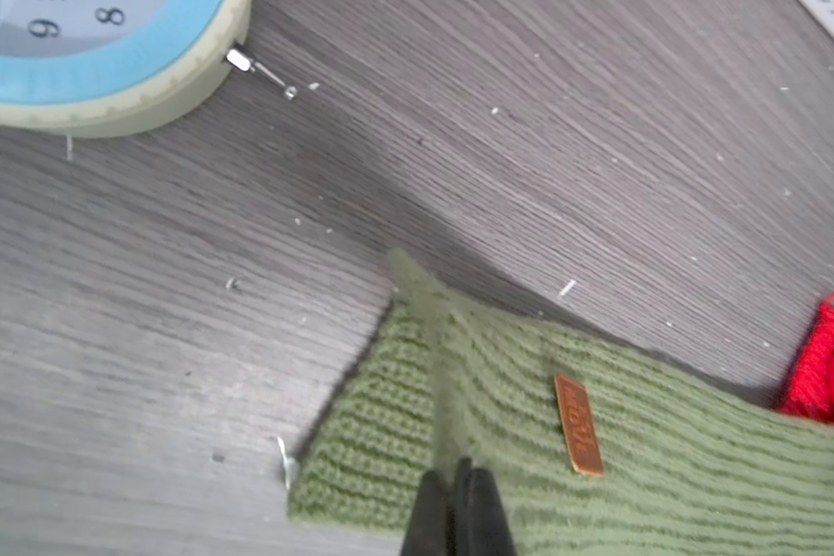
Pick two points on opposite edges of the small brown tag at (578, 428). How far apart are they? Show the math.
Actual span ≈ 4.2 cm
Opposite edges: (567, 375), (588, 475)
Span in the image = √((588 - 567)² + (475 - 375)²) = 102 px
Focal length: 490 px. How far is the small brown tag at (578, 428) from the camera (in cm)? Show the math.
Depth = focal length · actual span / span in the image = 490 · 4.2 / 102 = 20.2 cm
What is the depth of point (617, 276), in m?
0.226
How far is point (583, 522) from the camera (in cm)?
22.0
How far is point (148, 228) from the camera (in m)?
0.146
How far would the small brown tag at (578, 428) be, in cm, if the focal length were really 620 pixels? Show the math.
Depth = focal length · actual span / span in the image = 620 · 4.2 / 102 = 25.5 cm
